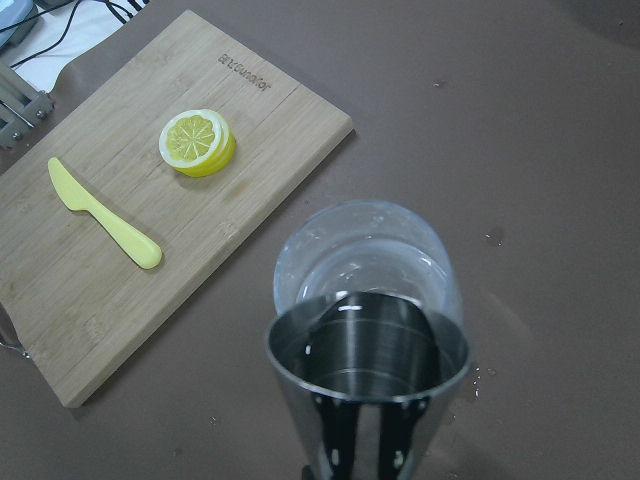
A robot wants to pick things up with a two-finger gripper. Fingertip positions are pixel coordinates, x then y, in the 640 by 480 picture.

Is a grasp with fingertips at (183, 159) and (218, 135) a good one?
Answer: No

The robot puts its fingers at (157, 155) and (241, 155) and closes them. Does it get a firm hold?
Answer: Yes

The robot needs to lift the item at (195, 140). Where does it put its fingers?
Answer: [[162, 175], [238, 120]]

